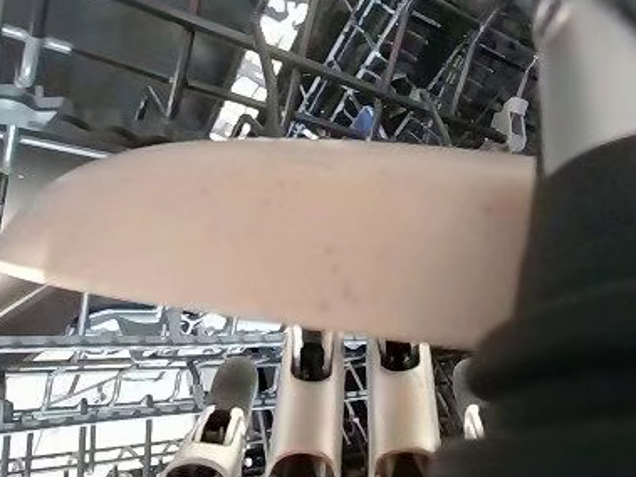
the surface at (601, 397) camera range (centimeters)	4.8
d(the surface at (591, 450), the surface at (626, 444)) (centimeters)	0.3
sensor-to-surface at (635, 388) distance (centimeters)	4.7
